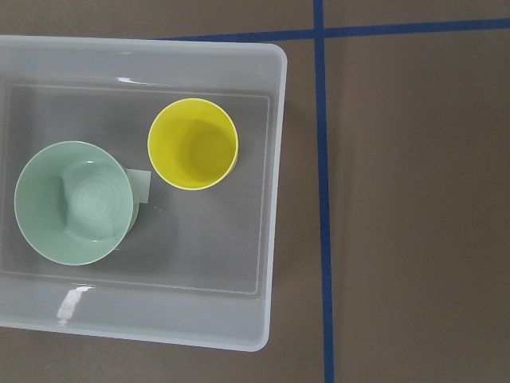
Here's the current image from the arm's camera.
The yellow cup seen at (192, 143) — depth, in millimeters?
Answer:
Close to 384 mm.
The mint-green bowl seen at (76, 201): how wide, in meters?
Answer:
Somewhere near 0.117 m.
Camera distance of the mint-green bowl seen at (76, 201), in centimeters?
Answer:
The depth is 39.8 cm.
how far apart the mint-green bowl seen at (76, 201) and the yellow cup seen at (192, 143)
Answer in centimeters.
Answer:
About 14.1 cm apart.
